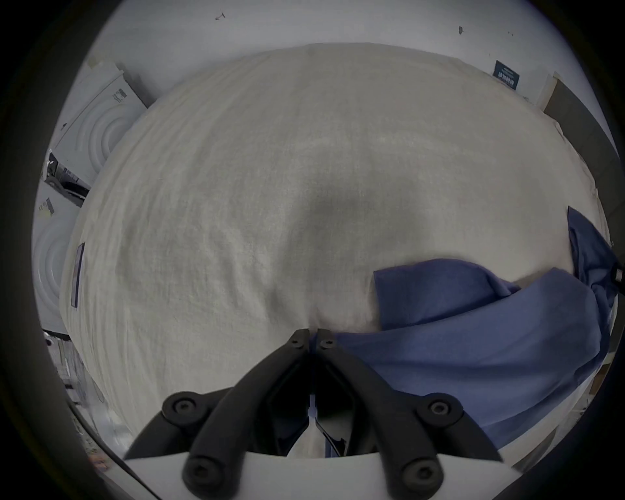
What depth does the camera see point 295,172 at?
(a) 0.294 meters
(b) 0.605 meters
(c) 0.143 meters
(c) 0.143 meters
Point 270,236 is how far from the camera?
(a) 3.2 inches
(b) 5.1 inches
(b) 5.1 inches
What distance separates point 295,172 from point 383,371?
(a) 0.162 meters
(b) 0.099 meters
(a) 0.162 meters
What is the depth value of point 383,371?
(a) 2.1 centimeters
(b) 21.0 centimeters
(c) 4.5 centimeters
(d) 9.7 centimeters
(d) 9.7 centimeters
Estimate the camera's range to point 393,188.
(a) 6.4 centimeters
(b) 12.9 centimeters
(b) 12.9 centimeters
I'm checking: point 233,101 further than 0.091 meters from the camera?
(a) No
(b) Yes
(b) Yes
